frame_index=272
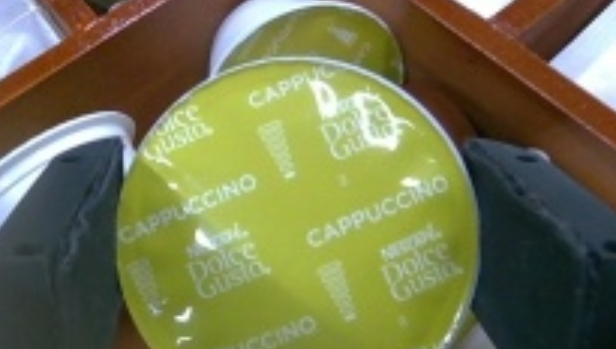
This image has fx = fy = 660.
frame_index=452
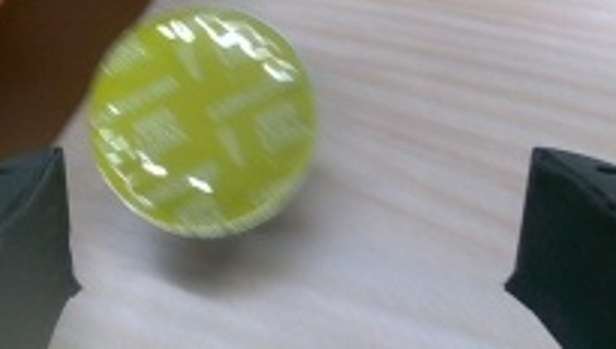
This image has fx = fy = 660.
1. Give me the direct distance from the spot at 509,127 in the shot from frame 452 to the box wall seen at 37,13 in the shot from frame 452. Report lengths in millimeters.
130
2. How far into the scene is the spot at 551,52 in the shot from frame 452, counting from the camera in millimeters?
197
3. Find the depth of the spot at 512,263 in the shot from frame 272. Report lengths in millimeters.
86
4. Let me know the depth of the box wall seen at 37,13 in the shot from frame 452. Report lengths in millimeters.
160
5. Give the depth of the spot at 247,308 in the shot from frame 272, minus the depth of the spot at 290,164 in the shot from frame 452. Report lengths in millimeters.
-61
